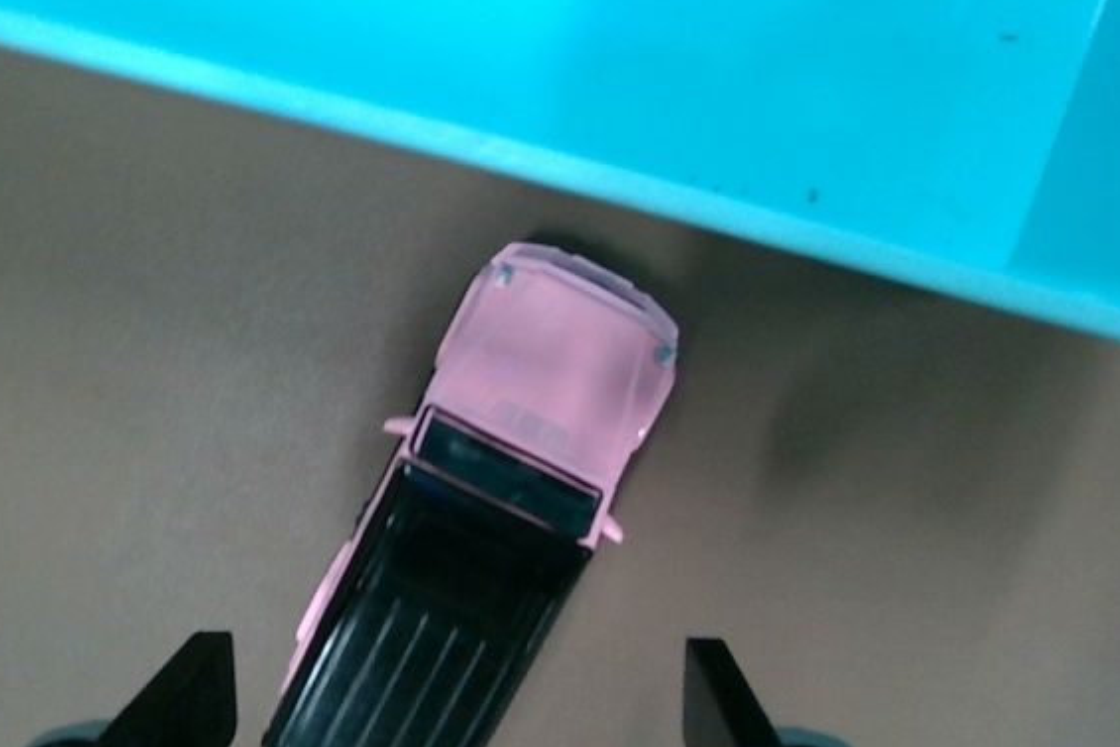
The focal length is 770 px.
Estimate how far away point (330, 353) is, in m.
0.20
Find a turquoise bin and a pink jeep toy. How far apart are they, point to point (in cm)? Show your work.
Turquoise bin: at (889, 84), depth ≈ 18.1 cm
Pink jeep toy: at (429, 617), depth ≈ 15.9 cm
Gap in the image plane ≈ 16.0 cm
Depth gap = 18.1 − 15.9 = 2.2 cm
Total distance = √(gap in the image plane² + depth gap²) = √(16.0² + 2.2²) = 16.2 cm
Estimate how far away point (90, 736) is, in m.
0.21
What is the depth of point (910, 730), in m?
0.21
